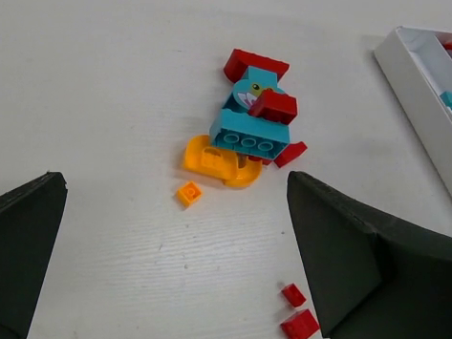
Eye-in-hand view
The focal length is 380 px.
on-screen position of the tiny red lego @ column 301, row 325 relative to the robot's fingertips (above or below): below
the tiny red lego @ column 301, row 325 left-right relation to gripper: right
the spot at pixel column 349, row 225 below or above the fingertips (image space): below
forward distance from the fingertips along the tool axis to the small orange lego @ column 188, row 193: 3.1 in
